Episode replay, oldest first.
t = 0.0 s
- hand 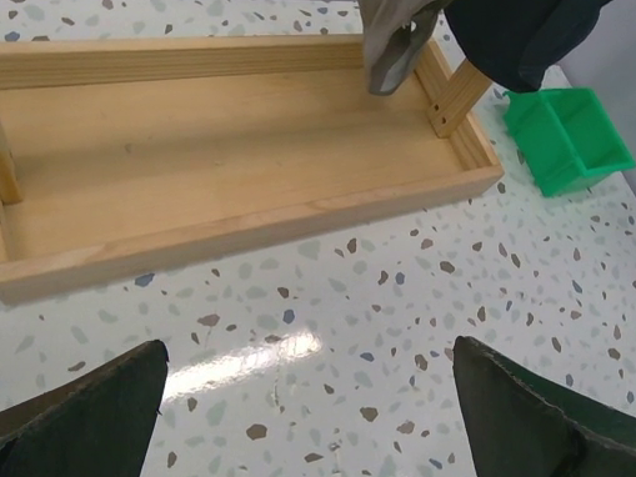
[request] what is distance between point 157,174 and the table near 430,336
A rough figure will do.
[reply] 0.35m
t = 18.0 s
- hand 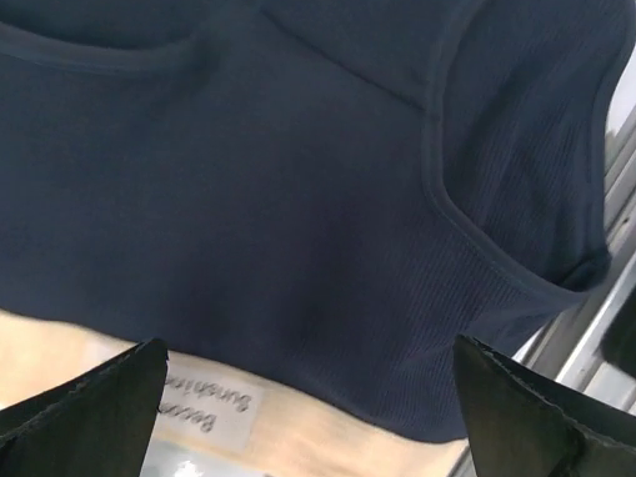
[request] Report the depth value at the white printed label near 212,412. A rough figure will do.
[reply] 0.19m
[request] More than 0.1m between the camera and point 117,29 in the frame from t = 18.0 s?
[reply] yes
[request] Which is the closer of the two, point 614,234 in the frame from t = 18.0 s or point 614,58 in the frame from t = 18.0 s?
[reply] point 614,58 in the frame from t = 18.0 s
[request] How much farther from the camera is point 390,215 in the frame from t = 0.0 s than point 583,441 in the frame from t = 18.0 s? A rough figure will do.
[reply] 0.53m
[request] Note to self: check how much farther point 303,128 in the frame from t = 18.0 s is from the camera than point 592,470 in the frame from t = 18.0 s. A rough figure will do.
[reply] 0.10m
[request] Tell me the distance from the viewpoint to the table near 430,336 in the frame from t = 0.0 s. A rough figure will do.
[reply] 0.55m
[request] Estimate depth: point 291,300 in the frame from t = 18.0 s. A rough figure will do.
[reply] 0.18m
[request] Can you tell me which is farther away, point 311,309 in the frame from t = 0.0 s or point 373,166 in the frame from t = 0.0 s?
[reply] point 373,166 in the frame from t = 0.0 s
